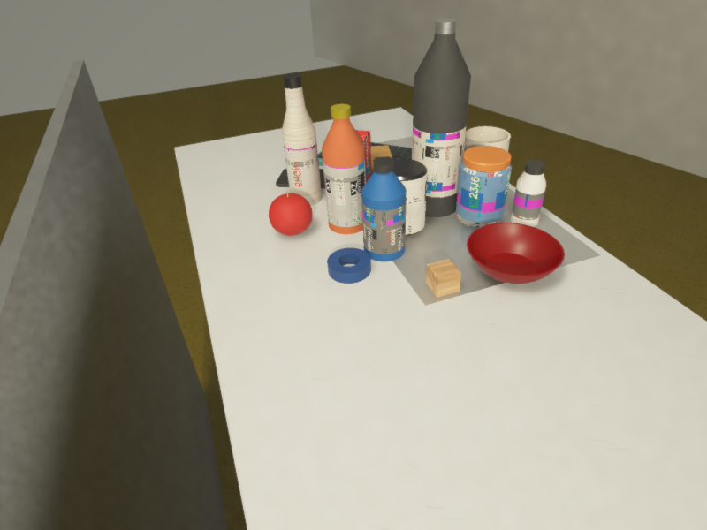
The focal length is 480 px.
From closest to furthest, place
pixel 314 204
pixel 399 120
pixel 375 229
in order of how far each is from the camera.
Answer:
pixel 375 229
pixel 314 204
pixel 399 120

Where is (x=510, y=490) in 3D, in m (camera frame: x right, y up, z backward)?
(0.149, -0.215, -0.458)

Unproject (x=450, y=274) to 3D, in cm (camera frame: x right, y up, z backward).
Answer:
(13.4, -1.3, -66.9)

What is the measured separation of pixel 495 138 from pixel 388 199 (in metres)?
0.36

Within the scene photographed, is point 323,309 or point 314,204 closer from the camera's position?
point 323,309

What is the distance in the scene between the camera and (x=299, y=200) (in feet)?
2.62

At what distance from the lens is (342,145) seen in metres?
0.74

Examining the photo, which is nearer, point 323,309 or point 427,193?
point 323,309

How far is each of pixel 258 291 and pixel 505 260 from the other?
38.0cm

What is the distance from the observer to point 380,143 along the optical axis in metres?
1.10

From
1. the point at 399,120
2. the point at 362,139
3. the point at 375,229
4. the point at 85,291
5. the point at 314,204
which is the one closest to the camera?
the point at 85,291

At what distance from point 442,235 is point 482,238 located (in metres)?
0.08

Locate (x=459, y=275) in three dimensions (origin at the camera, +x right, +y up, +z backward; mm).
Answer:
(149, -14, -674)

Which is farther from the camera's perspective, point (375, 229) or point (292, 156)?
point (292, 156)

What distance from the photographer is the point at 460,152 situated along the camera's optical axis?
80.2cm

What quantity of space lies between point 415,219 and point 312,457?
17.02 inches

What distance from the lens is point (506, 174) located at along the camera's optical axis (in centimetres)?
76.7

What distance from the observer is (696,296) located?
2.03 metres

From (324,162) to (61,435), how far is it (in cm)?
51.2

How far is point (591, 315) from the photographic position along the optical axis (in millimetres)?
642

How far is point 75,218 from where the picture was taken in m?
0.64

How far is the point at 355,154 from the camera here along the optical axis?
74.7 centimetres

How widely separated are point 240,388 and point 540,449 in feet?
1.11
